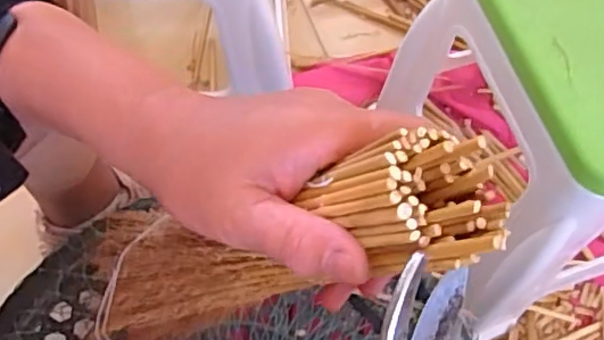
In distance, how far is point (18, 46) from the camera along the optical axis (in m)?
0.282

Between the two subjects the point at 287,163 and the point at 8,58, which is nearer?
the point at 287,163

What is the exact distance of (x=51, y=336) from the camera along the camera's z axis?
0.486 meters

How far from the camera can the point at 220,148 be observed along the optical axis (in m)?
0.252

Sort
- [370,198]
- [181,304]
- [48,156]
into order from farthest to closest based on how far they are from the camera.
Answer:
[48,156] → [181,304] → [370,198]

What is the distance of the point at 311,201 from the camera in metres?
0.237

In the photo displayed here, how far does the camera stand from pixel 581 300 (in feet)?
2.368

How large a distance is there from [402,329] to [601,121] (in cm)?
33.3

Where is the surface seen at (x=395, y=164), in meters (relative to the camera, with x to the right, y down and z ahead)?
(0.029, -0.002, 0.205)

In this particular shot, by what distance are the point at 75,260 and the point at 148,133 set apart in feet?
0.890

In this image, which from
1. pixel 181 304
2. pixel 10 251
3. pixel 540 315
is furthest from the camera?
pixel 10 251

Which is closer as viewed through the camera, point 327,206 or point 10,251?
point 327,206

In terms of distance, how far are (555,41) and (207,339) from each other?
34.6cm

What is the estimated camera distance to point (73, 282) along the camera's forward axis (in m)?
0.499

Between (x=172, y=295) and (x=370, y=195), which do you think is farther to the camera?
(x=172, y=295)

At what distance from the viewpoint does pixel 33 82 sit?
0.924ft

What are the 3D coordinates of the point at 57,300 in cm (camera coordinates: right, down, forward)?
(-17.9, 9.6, 49.4)

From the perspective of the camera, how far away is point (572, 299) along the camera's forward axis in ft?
2.369

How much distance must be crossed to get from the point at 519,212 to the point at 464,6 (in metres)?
0.181

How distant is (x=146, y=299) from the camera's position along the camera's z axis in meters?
0.356

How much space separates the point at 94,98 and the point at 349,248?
0.127m

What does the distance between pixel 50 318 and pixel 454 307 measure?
36.5 centimetres

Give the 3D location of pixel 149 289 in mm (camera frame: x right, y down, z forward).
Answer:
(-80, 63, 351)
